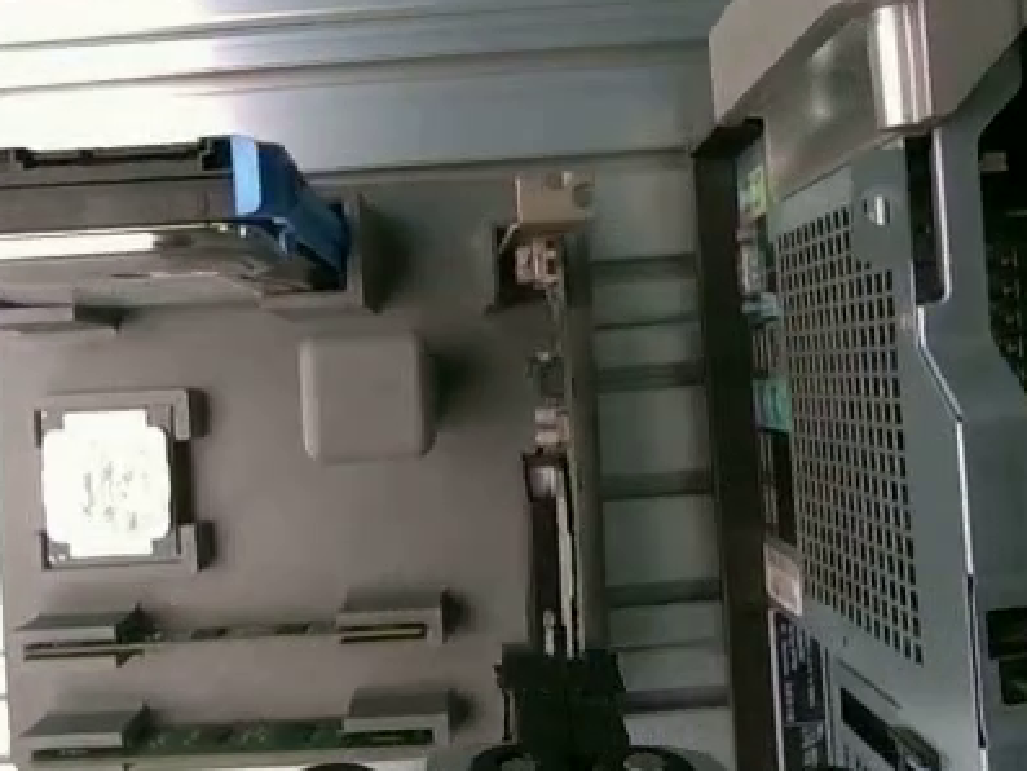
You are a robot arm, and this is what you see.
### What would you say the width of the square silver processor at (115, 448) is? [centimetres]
4.8

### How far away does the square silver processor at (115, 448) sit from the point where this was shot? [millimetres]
349

